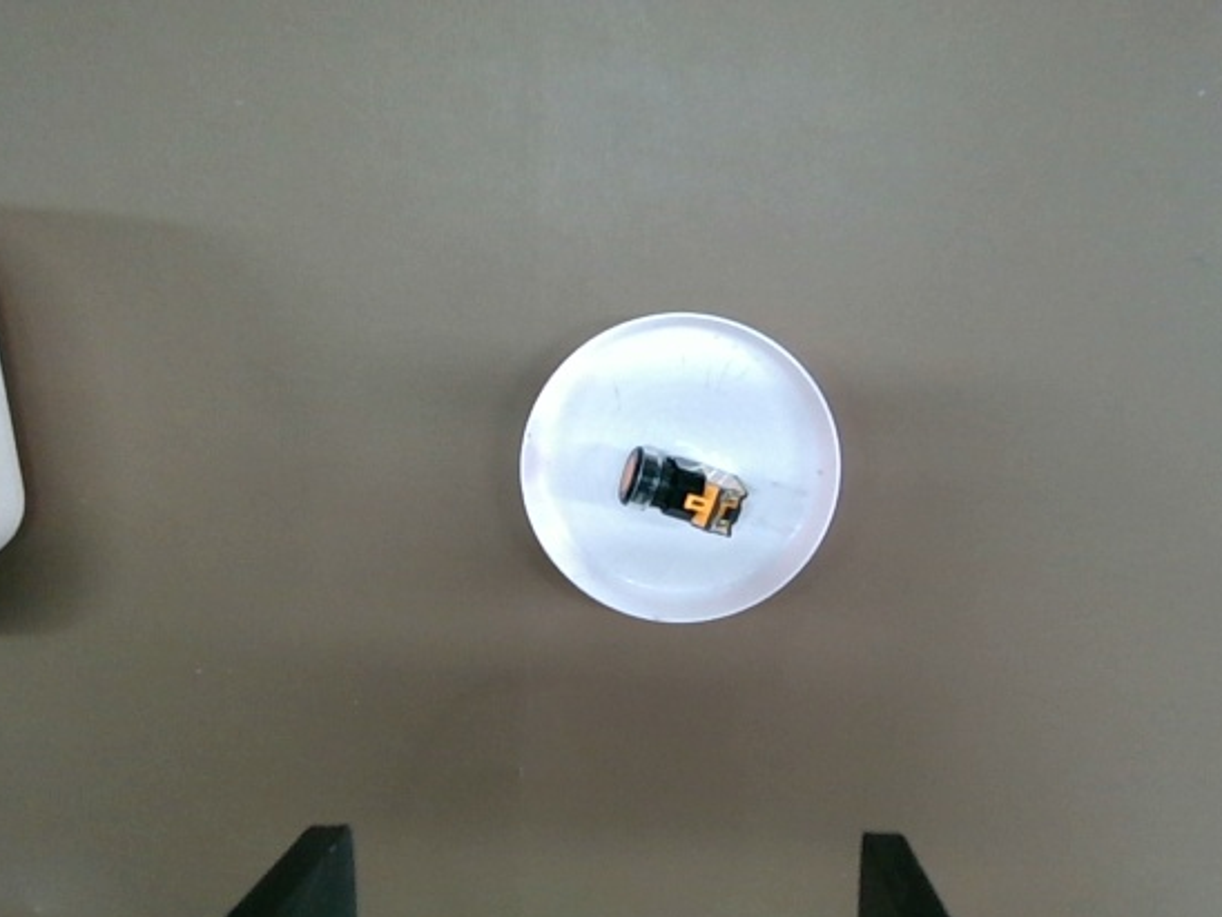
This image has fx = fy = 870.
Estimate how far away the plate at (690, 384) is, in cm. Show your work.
Physical size ≈ 18.5 cm
Opposite edges: (570, 357), (791, 578)
Apparent size = √((791 − 570)² + (578 − 357)²) = 313 px
Depth = focal length × physical size / apparent size = 870 × 18.5 / 313 = 51.4 cm
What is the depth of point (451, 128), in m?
0.458
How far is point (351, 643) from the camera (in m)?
0.559
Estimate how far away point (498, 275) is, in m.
0.483
